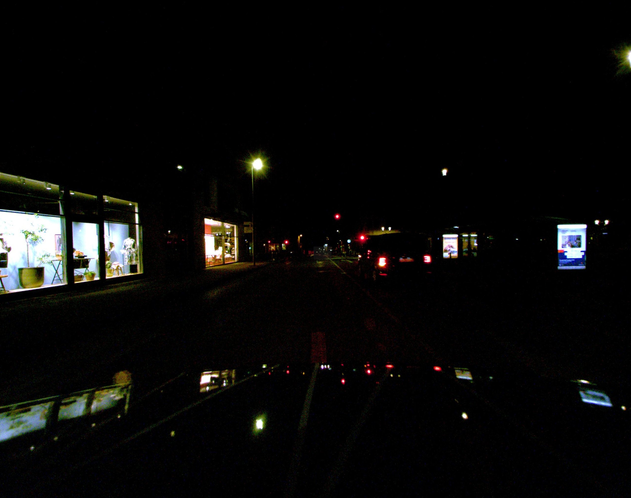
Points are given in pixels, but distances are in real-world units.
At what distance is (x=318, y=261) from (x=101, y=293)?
19.3m

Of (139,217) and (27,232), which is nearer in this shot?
(27,232)

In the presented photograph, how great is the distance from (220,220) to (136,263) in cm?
828

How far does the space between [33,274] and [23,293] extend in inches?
22.4

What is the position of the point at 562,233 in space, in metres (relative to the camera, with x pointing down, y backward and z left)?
(-0.64, -9.18, -10.29)

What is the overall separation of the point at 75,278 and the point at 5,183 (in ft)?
11.2

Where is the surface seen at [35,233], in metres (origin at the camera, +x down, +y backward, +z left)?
(-0.49, -7.20, 8.86)

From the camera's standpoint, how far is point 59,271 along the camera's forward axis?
786 cm

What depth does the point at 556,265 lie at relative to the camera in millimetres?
9222

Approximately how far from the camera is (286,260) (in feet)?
90.9

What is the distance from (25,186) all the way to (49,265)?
2.48 metres

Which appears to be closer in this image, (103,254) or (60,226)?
(60,226)

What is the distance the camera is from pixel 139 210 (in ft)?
33.8

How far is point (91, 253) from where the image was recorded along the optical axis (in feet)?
29.4

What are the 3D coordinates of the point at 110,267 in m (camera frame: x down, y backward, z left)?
(0.75, -9.22, 8.34)

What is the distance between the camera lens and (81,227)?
8.59m

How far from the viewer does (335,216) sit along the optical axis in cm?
3383

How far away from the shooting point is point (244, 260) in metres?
23.1

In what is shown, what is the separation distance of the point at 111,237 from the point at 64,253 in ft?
8.64

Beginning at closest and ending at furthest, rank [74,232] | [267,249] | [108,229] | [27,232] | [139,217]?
[27,232] < [74,232] < [108,229] < [139,217] < [267,249]

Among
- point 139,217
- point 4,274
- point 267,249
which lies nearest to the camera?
point 4,274

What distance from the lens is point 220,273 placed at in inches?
531

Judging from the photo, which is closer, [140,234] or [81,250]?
[81,250]
